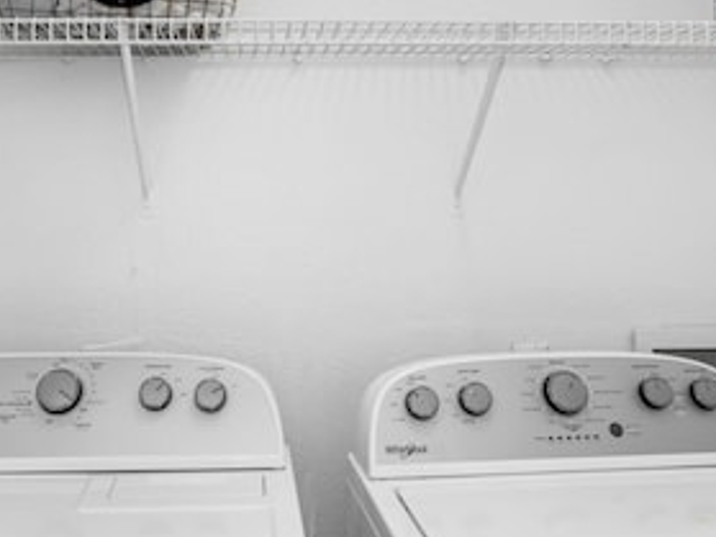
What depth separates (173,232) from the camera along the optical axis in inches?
63.4

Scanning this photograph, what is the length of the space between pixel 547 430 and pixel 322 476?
462 millimetres

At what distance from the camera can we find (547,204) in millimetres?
1710

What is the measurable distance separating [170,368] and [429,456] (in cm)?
44

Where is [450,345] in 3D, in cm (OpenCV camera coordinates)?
(17, 14, 170)

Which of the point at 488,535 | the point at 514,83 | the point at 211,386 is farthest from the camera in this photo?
the point at 514,83

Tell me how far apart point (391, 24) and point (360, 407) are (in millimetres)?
664

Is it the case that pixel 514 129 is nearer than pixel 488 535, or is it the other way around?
pixel 488 535

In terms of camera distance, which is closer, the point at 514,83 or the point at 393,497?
the point at 393,497

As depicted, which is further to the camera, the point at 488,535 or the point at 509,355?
the point at 509,355

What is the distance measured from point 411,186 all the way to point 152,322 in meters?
0.56

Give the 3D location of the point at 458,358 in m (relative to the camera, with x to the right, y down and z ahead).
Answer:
(0.16, 0.15, 1.48)

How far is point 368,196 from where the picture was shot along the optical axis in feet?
5.44

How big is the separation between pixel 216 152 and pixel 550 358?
70 centimetres

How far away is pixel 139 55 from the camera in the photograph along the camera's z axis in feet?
5.01

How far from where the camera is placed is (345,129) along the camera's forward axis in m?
1.64

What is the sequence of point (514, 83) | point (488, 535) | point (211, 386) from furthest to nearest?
point (514, 83) > point (211, 386) > point (488, 535)

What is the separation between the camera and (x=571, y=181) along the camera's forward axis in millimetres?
1714

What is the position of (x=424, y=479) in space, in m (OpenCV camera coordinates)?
(0.10, 0.33, 1.41)

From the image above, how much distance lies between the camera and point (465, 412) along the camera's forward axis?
1.44 metres

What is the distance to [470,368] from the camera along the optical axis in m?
1.48

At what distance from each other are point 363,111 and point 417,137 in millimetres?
115

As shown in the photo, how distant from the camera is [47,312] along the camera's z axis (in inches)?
62.6
